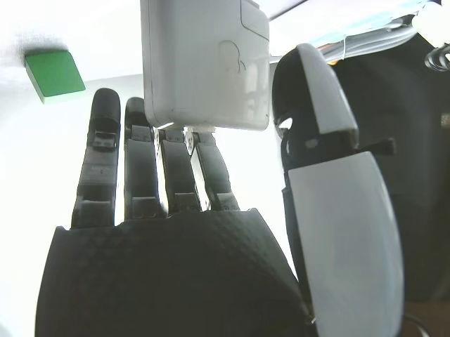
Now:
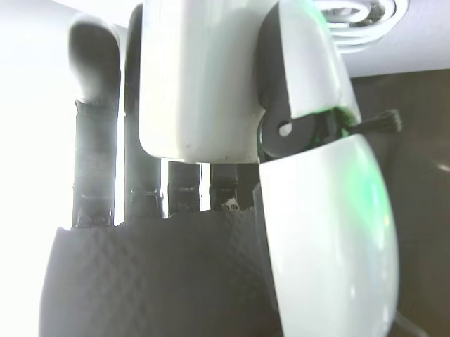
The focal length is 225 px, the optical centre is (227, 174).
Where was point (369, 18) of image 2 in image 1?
[404, 23]
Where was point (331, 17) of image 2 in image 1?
[373, 32]
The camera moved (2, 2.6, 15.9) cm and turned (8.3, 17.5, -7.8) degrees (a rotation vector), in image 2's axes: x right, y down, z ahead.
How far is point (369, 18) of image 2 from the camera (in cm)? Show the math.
Same point in image 1: (404, 23)
Lens distortion: too large to triangulate
Estimated depth ≈ 20.8 cm
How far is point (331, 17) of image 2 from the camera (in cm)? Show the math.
Same point in image 1: (373, 32)
Lens distortion: too large to triangulate
Estimated depth ≈ 20.7 cm
